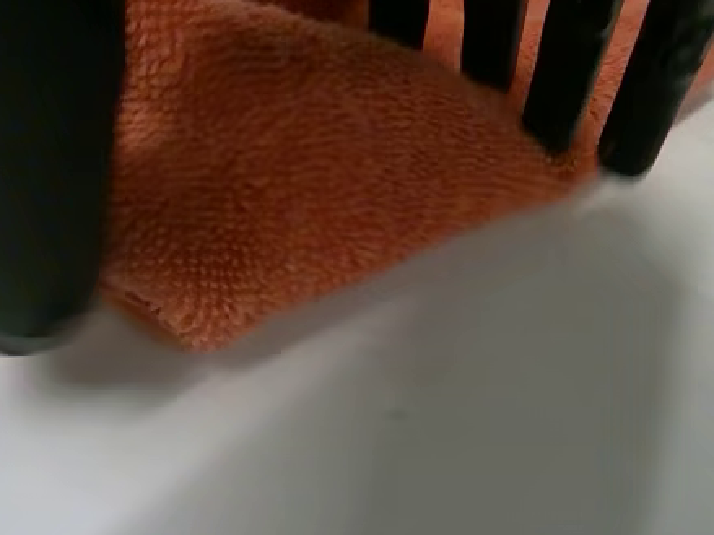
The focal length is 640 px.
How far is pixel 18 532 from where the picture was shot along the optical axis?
98 millimetres

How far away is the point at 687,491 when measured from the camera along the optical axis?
10.4cm

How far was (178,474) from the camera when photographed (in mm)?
106

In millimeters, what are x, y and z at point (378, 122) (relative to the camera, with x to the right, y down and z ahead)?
(5, -31, 139)

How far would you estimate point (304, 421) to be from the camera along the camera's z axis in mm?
113

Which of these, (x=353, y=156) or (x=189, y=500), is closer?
(x=189, y=500)

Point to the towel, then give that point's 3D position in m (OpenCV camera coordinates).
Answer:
[288, 179], at (-0.014, -0.018, 0.132)

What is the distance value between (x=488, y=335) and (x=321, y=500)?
0.048 meters

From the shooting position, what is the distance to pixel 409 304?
136 millimetres

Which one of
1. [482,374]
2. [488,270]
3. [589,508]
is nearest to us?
[589,508]

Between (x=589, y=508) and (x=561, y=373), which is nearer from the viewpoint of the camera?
(x=589, y=508)

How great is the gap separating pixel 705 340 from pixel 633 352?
1.8cm

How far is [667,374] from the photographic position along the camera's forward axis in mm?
124

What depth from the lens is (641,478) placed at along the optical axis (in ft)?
0.346

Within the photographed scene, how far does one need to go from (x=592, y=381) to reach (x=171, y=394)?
0.259 ft

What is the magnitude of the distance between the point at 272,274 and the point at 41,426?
0.049 metres

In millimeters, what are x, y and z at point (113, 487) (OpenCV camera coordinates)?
(-39, 35, 104)

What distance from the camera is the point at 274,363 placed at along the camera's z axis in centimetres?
12.3
